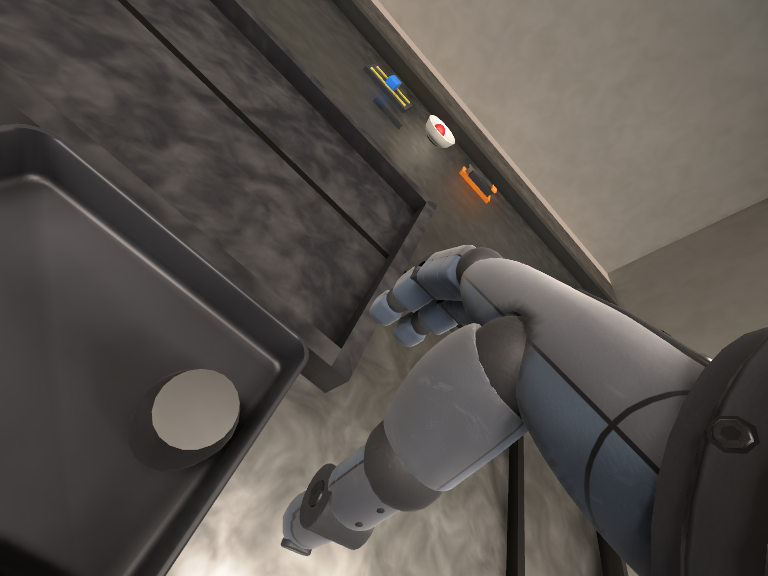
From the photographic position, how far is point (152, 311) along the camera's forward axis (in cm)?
29.4

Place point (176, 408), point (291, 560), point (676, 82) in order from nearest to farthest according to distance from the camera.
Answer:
point (176, 408) < point (291, 560) < point (676, 82)

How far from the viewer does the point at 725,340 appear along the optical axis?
14.560ft

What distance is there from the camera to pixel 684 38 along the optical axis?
185.80 inches

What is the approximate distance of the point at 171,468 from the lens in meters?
0.236

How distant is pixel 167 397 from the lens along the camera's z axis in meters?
0.221

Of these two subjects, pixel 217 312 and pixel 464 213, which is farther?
pixel 464 213

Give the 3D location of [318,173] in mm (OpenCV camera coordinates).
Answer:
(-111, -194, 541)

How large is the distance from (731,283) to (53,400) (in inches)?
287.33

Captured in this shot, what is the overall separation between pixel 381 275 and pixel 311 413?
0.217 meters

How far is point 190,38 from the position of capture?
49.7cm

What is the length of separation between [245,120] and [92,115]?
0.634 ft

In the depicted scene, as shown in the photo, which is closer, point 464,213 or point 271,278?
point 271,278

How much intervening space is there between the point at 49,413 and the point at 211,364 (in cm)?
10.8

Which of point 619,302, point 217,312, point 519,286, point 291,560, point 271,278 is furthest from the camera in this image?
point 619,302

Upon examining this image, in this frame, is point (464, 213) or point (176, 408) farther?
point (464, 213)

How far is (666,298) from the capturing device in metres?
5.568

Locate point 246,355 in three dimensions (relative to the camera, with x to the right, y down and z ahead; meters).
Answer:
(-0.142, 0.070, 0.330)

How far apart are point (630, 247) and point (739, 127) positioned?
7.776ft

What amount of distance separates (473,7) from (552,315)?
279.86 inches

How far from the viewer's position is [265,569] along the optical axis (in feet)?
0.860

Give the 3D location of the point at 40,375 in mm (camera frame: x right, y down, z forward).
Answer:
(-247, 63, 230)

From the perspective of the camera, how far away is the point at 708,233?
5851mm
